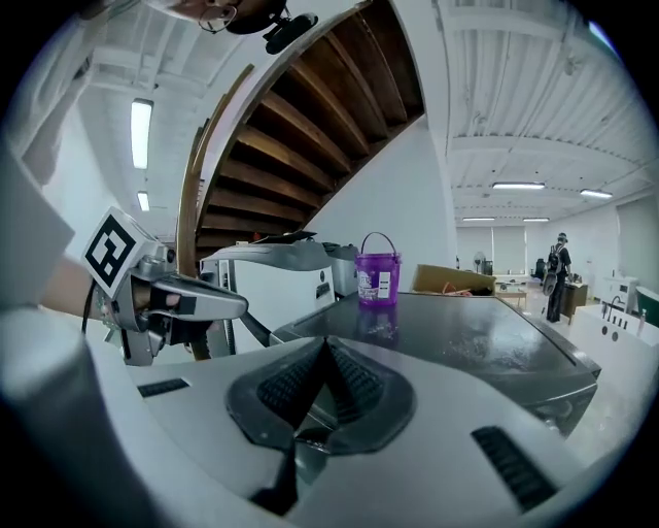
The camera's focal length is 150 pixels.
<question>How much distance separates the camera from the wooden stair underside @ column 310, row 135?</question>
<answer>The distance from the camera to the wooden stair underside @ column 310, row 135 is 0.99 m.</answer>
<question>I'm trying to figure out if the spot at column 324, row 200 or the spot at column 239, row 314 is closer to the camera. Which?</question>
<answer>Of the spot at column 324, row 200 and the spot at column 239, row 314, the lower depth value goes to the spot at column 239, row 314.</answer>
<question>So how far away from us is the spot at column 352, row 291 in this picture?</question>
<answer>The range from the camera to the spot at column 352, row 291 is 1.25 m.</answer>
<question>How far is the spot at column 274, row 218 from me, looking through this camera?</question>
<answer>The distance from the camera to the spot at column 274, row 218 is 1.68 m.</answer>
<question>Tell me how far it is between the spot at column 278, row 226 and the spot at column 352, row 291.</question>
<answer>Taking depth into account, the spot at column 278, row 226 and the spot at column 352, row 291 are 1.25 m apart.</answer>
